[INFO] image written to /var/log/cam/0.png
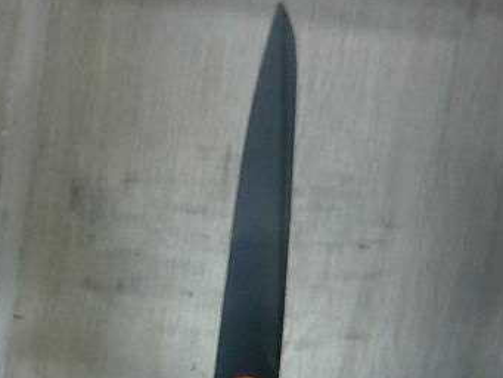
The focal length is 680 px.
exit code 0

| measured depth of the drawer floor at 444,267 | 24.1 centimetres |
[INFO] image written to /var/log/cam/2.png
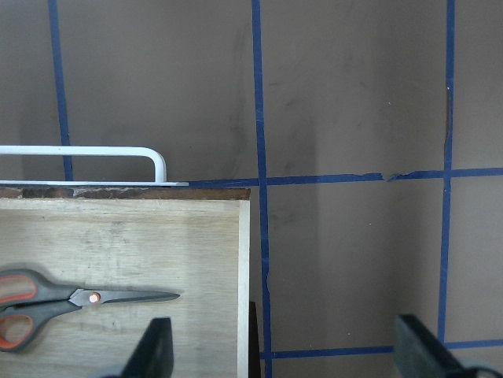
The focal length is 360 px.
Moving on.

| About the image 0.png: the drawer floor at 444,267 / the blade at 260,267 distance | 11.9 centimetres |
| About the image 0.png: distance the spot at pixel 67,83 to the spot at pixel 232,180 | 6.5 centimetres |
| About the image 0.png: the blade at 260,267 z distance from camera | 14.1 centimetres |
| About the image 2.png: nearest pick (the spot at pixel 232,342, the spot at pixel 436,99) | the spot at pixel 232,342 |
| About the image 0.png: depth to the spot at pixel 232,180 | 23.4 centimetres |
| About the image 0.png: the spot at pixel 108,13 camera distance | 23.1 centimetres |
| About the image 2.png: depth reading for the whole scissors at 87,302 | 35.4 centimetres |
